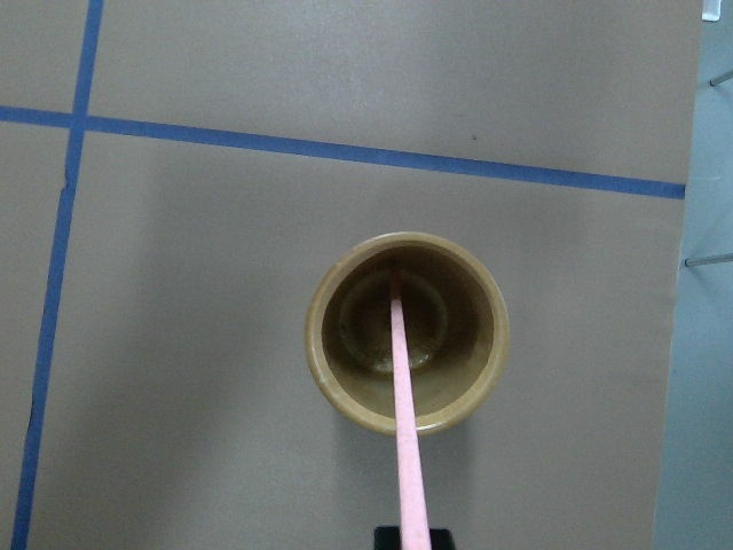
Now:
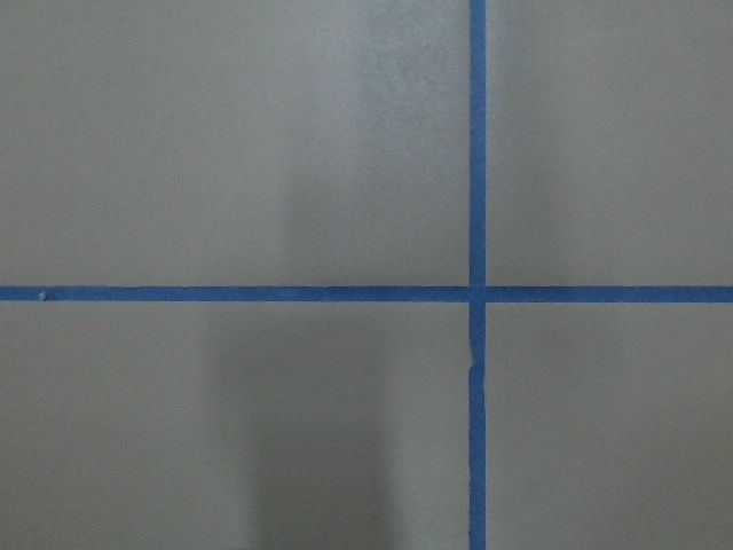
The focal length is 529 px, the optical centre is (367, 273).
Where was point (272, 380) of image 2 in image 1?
out of view
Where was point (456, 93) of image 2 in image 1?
out of view
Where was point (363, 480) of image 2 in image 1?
out of view
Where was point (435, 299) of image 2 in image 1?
[40, 123]
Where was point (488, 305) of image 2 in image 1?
[87, 134]
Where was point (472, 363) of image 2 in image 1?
[64, 186]
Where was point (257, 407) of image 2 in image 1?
out of view
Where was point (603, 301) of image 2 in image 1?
[191, 142]
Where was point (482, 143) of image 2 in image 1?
out of view
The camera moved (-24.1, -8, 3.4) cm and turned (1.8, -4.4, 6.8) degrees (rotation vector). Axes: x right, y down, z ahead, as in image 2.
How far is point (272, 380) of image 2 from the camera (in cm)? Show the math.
In image 1: out of view, so can't triangulate
Estimated depth ~ 34.0 cm
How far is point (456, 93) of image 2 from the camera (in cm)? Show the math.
In image 1: out of view, so can't triangulate
Estimated depth ~ 34.1 cm
